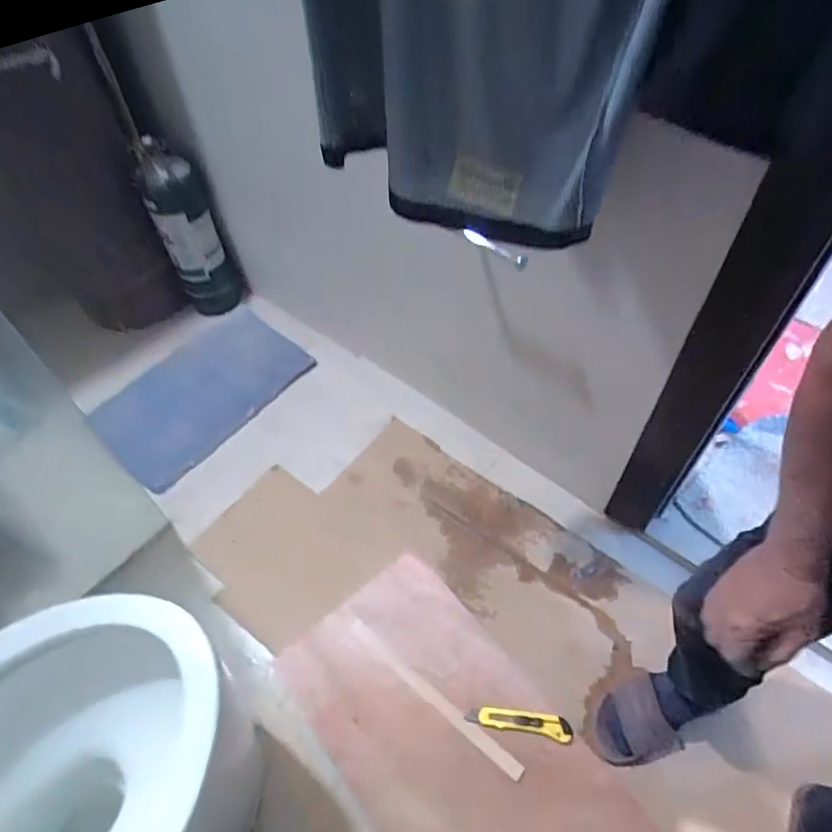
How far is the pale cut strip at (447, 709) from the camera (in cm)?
92.7
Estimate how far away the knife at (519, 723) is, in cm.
90.9
